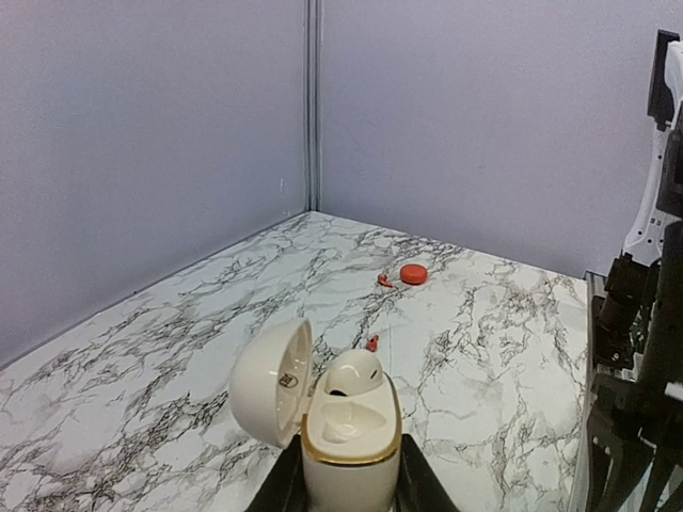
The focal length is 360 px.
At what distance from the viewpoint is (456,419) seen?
35.9cm

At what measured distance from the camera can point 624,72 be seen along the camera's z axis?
0.472 meters

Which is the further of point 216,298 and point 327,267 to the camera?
point 327,267

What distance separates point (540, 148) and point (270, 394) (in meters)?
0.743

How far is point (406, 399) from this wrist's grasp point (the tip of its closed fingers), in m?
0.320

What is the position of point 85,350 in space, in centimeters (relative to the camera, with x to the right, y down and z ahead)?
(-39.3, 13.1, 43.1)

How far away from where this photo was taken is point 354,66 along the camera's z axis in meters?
0.787

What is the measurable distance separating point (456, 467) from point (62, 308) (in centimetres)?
63.1

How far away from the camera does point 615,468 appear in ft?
0.451

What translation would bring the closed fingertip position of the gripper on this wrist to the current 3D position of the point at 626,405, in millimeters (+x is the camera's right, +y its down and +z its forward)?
(151, 25, 52)

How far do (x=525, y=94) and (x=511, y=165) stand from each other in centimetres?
15.5

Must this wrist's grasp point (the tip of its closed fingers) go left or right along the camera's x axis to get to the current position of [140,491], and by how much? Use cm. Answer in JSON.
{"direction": "left", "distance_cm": 20.3}

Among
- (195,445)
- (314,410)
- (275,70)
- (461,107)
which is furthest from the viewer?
(275,70)

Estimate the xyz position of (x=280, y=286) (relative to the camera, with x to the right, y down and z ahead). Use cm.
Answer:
(-11.6, 4.0, 61.0)

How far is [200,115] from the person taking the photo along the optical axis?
0.632m

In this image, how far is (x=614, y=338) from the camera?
449 mm

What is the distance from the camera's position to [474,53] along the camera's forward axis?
0.628 meters

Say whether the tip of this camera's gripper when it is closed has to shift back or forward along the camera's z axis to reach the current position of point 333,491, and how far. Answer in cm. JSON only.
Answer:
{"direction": "back", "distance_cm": 2.6}

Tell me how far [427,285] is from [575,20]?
1.956ft

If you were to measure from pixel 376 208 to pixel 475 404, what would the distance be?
62.3 centimetres

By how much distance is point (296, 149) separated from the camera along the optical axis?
0.898 meters

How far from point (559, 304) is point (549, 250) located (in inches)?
7.48

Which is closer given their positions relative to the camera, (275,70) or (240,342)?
(240,342)

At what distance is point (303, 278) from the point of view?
633 millimetres

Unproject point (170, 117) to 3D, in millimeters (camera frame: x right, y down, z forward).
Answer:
(-331, -270, 578)

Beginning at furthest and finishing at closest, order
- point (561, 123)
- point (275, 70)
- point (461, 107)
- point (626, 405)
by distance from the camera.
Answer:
point (275, 70) > point (461, 107) > point (561, 123) > point (626, 405)

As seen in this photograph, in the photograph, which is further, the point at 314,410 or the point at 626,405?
the point at 626,405
